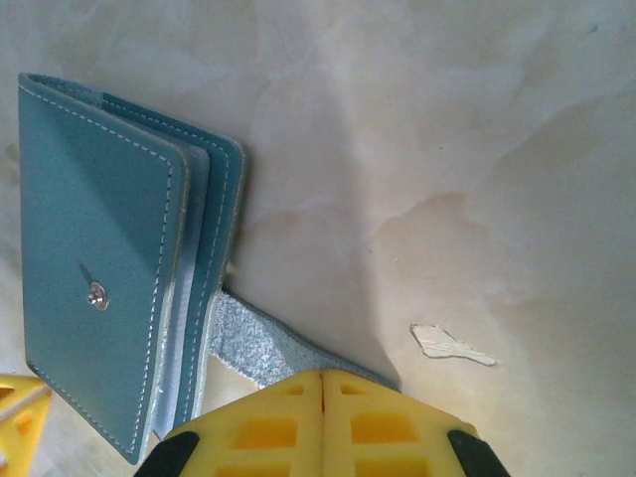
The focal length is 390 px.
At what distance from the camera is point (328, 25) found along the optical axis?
3.08 inches

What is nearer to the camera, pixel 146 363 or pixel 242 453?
pixel 242 453

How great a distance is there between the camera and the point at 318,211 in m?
0.088

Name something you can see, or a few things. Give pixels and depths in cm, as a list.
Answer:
- small white scrap (452, 344): 7.9 cm
- card holder (94, 258): 11.1 cm

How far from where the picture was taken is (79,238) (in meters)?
0.113

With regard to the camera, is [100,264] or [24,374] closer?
[100,264]

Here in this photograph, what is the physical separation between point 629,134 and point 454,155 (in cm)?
2.5

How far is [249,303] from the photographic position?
0.106m

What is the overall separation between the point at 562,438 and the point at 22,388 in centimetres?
17.0

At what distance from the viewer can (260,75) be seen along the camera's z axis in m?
0.089

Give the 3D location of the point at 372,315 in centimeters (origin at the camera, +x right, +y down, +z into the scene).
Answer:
(1.2, 1.6, 8.7)

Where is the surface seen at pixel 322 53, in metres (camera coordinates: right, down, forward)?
(0.001, -0.039, 0.080)

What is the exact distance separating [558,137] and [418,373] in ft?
0.174

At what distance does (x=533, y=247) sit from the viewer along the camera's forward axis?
0.068 metres

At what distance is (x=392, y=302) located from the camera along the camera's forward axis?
0.275 ft

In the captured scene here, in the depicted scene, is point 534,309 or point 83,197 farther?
point 83,197

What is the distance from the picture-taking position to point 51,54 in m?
0.129

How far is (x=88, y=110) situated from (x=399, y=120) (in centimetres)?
7.9
